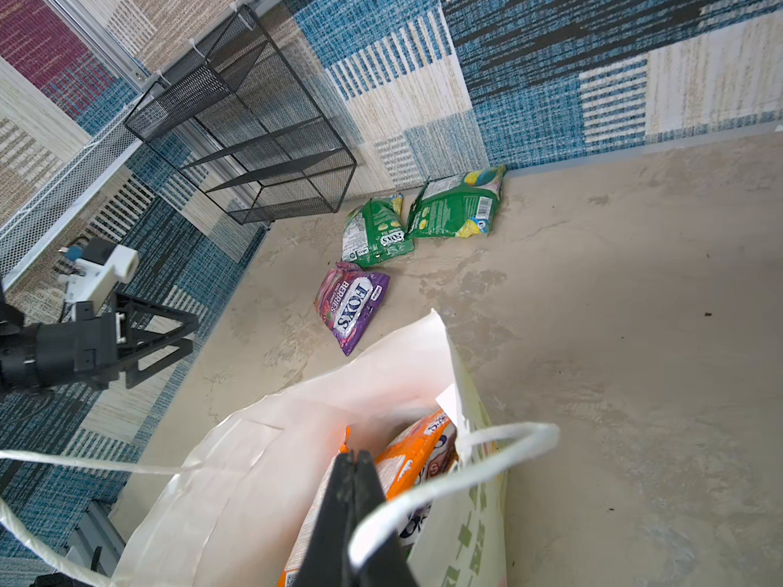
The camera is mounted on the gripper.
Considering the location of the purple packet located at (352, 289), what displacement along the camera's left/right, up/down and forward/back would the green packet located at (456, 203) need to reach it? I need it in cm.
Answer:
left by 16.6; down by 12.9; back by 0.1
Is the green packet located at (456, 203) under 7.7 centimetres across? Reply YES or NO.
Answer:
NO
